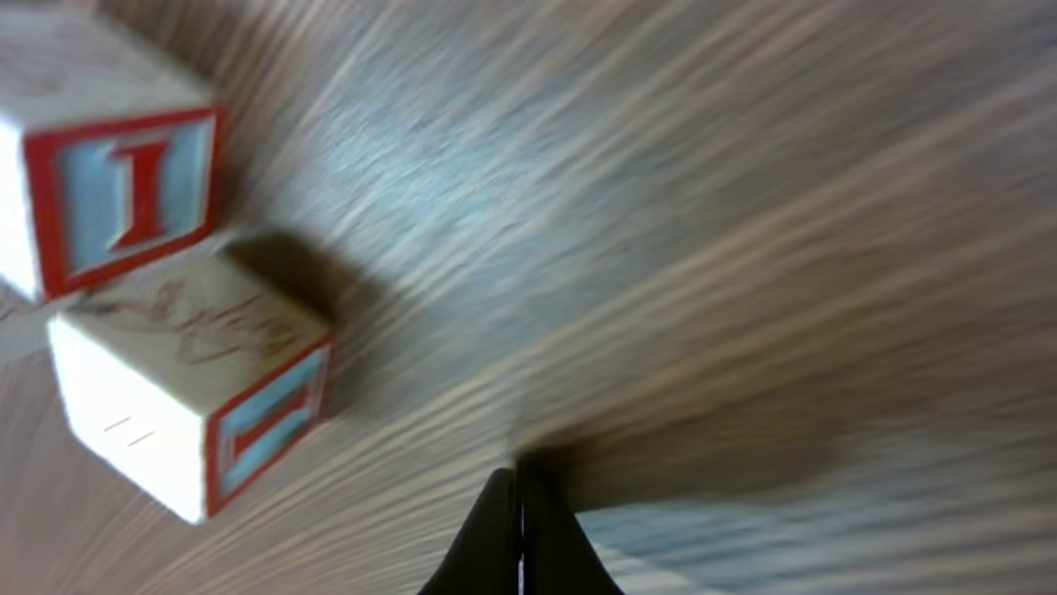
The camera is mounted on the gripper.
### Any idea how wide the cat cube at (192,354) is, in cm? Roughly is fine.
Close to 4 cm.

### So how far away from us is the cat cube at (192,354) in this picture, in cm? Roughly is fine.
It's 8 cm away.

